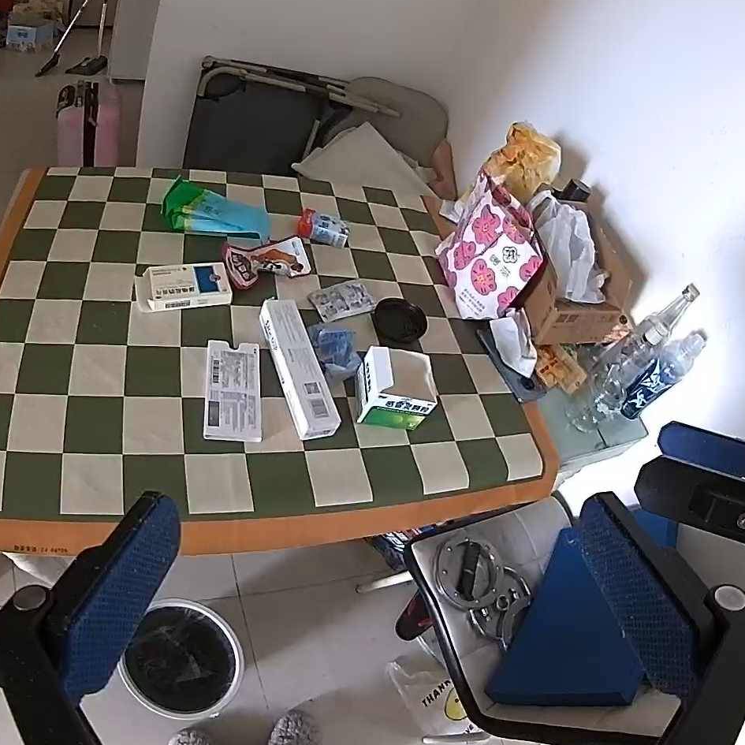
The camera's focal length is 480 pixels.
Operator: Estimate the distance between the camera and the blister pack. Give it in centimetres. Tell me briefly.
Robot: Roughly 77.6 centimeters.
Operator: Which is closer to where the photo was taken from, the blue-and-white box at <183, 286> or the cardboard box at <577, 307>? Tell me briefly.
Robot: The blue-and-white box is the nearer one.
Operator: When you look at this photo, can you tell me which of the two, the open green-and-white box at <396, 386> or the flowered bag, is positioned farther away from the camera that took it? Tell me briefly.
Robot: The flowered bag is further away.
Operator: Which is closest to the camera between the long white box at <298, 367> and the green-and-cream checkered table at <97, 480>? Tell me briefly.
Robot: Should be the green-and-cream checkered table.
Operator: From where the camera stands, is the black-lined bin or the blue block closer? Tell me briefly.
Robot: the blue block
Operator: How do the flat white carton and the red wrapper compare, which is closer to the camera? Tell me briefly.
Robot: That would be the flat white carton.
